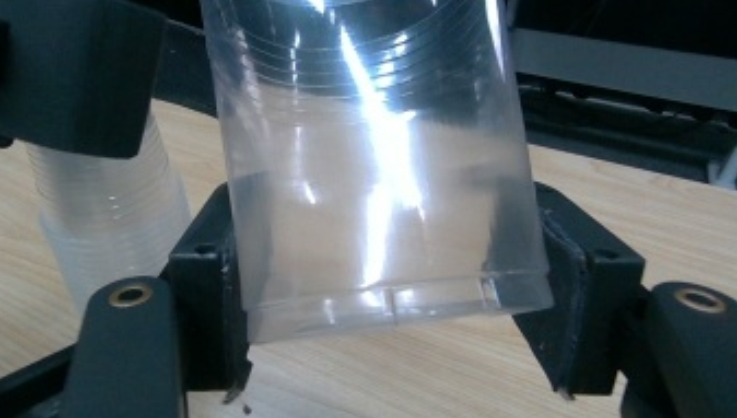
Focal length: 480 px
the surface at column 692, row 40 depth from viewpoint (inches): 66.1
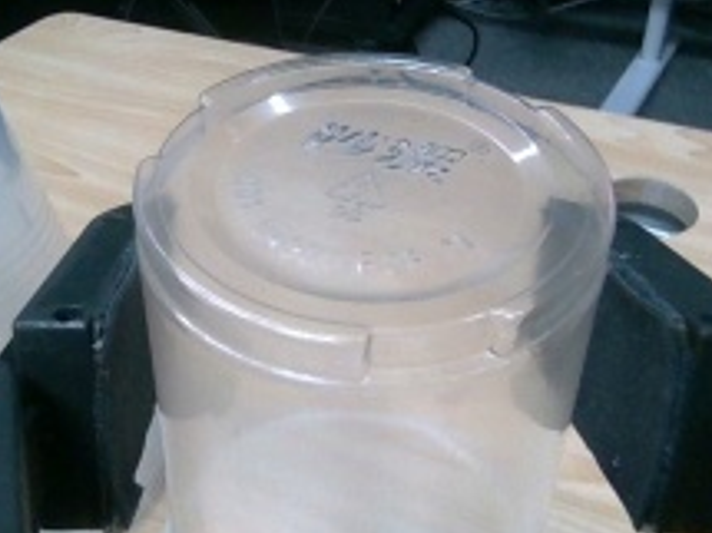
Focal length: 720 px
the surface at column 200, row 412 depth from viewpoint (inches): 2.8
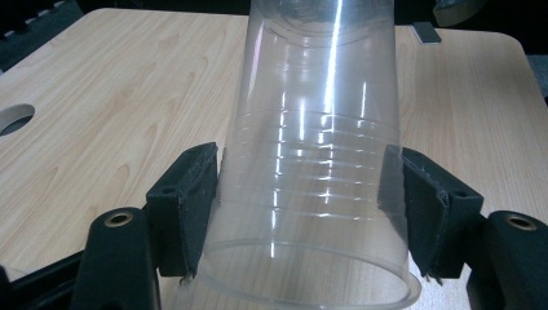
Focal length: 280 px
the surface at column 52, row 31 depth from viewpoint (inches): 70.4
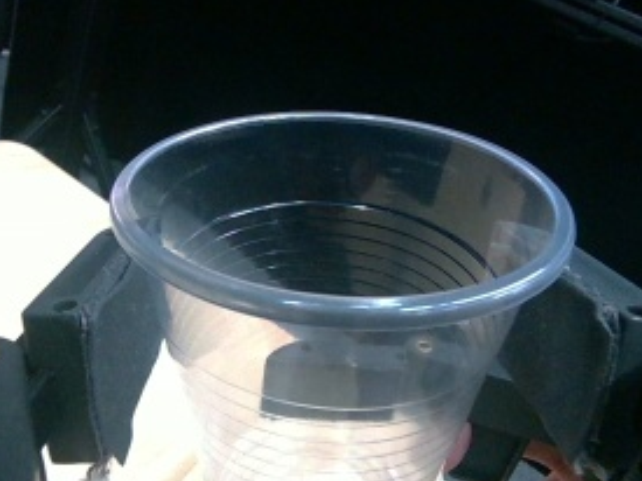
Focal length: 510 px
the surface at column 405, row 251 depth from viewpoint (inches): 5.2
